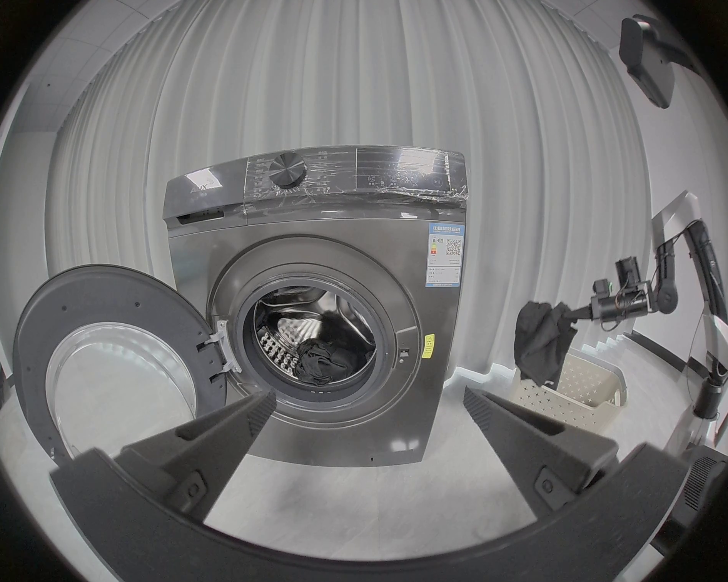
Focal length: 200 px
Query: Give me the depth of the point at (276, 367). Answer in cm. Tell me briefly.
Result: It's 48.1 cm away.
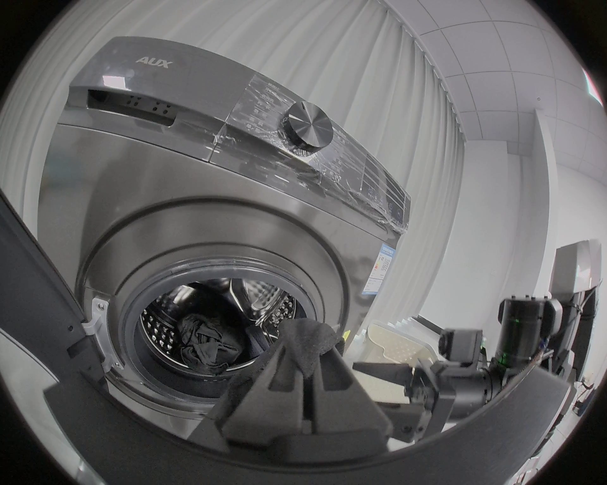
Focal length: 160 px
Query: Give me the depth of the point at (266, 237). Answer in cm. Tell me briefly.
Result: It's 19.6 cm away.
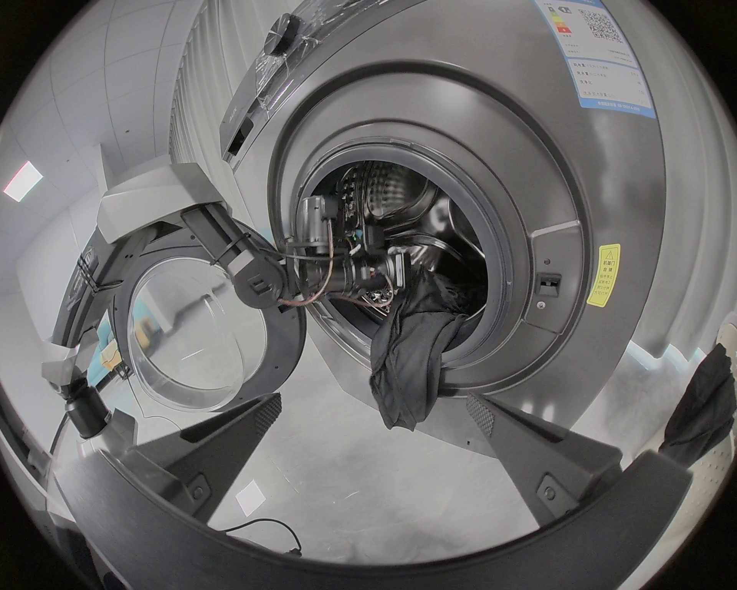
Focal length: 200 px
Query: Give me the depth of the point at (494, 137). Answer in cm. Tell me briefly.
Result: It's 10.7 cm away.
